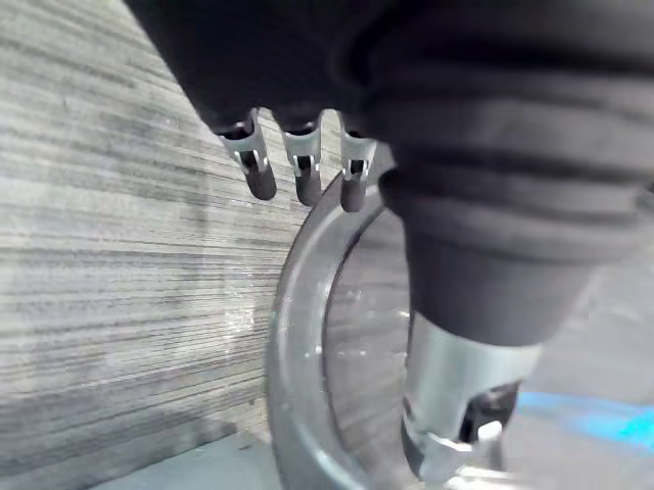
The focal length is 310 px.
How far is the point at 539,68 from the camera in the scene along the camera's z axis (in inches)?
1.69

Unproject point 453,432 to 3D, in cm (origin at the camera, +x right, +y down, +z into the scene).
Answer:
(2.9, 4.3, 7.5)

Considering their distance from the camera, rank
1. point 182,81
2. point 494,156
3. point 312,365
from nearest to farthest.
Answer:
point 494,156 < point 182,81 < point 312,365

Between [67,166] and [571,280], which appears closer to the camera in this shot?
[571,280]

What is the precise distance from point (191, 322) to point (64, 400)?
0.173m

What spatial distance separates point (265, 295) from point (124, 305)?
22.5 cm

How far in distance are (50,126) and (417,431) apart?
52.9cm

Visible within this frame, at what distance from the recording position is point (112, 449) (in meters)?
0.401

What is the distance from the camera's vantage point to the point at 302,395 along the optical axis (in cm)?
15.6

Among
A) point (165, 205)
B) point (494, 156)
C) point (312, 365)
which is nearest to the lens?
point (494, 156)

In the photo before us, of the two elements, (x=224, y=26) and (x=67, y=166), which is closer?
(x=224, y=26)

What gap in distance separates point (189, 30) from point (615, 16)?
7.6cm

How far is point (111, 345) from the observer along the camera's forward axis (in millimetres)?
425

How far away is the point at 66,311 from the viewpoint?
39.4cm

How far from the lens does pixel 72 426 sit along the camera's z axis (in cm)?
38.2

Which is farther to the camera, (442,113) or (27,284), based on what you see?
(27,284)

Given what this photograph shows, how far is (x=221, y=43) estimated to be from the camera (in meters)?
0.067

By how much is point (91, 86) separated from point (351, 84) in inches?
20.66

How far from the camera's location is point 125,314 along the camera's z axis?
43.9 centimetres

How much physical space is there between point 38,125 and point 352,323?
0.468 meters

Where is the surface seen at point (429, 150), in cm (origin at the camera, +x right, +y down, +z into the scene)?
(1.7, -1.9, 5.5)

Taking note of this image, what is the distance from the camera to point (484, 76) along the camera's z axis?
0.045 metres

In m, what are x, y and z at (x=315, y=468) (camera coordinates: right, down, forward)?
(-0.009, 0.101, 0.147)
